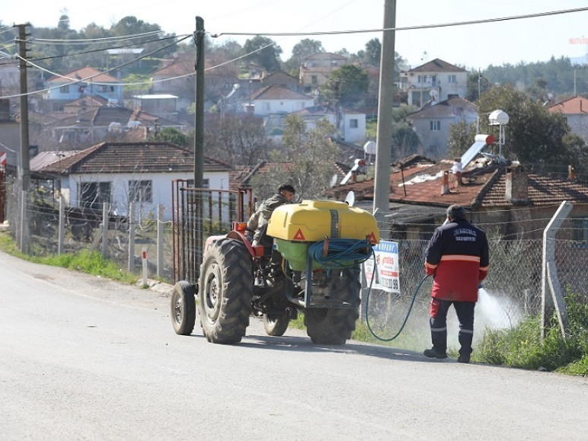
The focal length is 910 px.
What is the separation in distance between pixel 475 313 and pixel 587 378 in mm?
3542

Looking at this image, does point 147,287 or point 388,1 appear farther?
point 147,287

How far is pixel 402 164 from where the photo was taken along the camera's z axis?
4031 centimetres

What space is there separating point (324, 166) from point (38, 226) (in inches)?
923

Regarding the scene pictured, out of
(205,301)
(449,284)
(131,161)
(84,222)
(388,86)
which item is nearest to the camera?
(449,284)

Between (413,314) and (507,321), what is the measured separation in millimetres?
2139

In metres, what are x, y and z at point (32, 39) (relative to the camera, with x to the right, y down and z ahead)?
(-10.17, -7.05, 35.57)

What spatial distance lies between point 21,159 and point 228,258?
955 inches

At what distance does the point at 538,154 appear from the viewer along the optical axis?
49787 mm

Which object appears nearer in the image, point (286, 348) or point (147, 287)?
point (286, 348)

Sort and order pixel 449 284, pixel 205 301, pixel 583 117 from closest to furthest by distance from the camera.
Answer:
pixel 449 284
pixel 205 301
pixel 583 117

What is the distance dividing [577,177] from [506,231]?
20211 millimetres

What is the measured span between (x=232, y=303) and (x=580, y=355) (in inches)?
162

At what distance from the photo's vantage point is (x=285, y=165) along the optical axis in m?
50.7

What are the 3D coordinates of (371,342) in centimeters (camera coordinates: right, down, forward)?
(107, 169, 1265)

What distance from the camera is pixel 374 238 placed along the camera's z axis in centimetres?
1078

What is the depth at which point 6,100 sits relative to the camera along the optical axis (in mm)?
72404

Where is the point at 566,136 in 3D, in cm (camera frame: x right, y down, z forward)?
(1503, -463, 5031)

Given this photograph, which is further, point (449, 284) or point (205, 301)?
point (205, 301)

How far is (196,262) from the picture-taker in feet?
59.8

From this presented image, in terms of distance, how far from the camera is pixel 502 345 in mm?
10266

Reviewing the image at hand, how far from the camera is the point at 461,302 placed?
402 inches

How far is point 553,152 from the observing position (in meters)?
49.6
